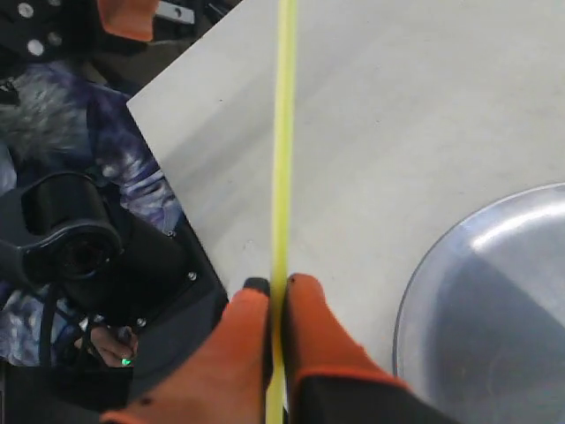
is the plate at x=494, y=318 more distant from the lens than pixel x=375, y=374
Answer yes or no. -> Yes.
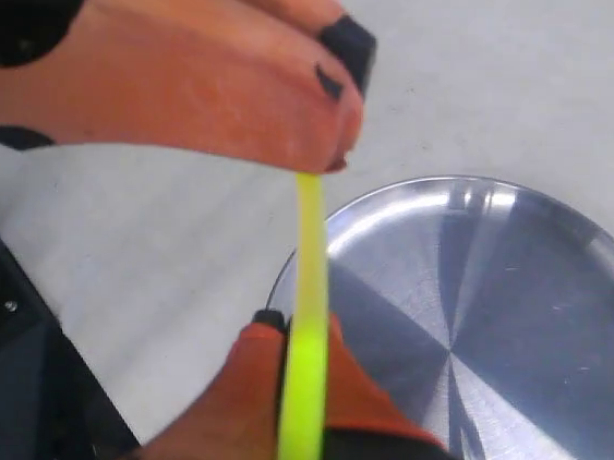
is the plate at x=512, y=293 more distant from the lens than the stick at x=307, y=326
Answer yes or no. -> Yes.
